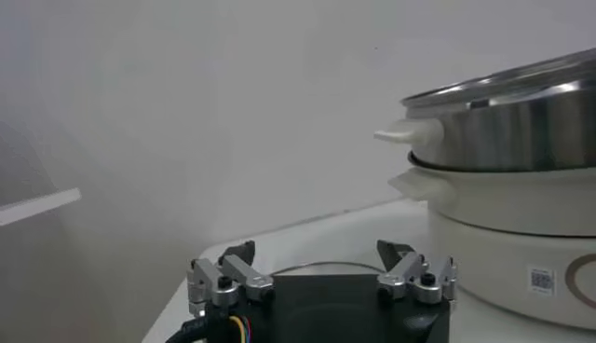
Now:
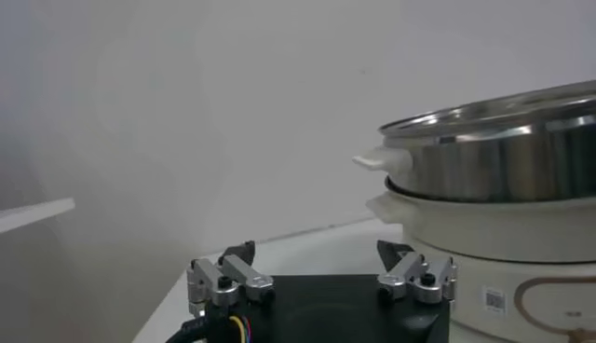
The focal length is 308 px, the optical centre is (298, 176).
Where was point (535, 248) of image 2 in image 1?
[590, 220]
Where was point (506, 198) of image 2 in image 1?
[554, 165]
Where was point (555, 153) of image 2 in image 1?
out of view
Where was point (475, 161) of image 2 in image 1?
[516, 125]
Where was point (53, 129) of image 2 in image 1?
[54, 122]
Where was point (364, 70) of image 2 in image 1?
[374, 48]
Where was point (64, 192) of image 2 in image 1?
[69, 187]
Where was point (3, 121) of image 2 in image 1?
[3, 116]
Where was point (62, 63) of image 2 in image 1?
[60, 53]
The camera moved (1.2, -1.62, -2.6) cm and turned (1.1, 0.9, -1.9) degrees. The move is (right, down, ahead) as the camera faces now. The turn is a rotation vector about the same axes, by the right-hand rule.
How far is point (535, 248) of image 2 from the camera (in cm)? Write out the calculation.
Same point in image 1: (590, 220)
Lens distortion: small
Corrected for the turn = (590, 220) rotated by (-1.1, -0.9, 1.9) degrees = (580, 235)
Disparity in x = 580 - 535 = 45 px
Pixels from centre = 580 - 298 = 282 px
Depth = (focal length · move right - pixels from centre · move ahead) / disparity = (308 · 1.2 - 282 · (-2.6)) / 45 = (369.6 - (-733.2)) / 45 = 1102.8 / 45 = 24.5 cm
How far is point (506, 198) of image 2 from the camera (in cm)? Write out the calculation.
Same point in image 1: (554, 165)
Lens distortion: small
Corrected for the turn = (554, 165) rotated by (-1.1, -0.9, 1.9) degrees = (546, 179)
Disparity in x = 546 - 506 = 40 px
Pixels from centre = 546 - 298 = 248 px
Depth = (focal length · move right - pixels from centre · move ahead) / disparity = (308 · 1.2 - 248 · (-2.6)) / 40 = (369.6 - (-644.8)) / 40 = 1014.4 / 40 = 25.4 cm
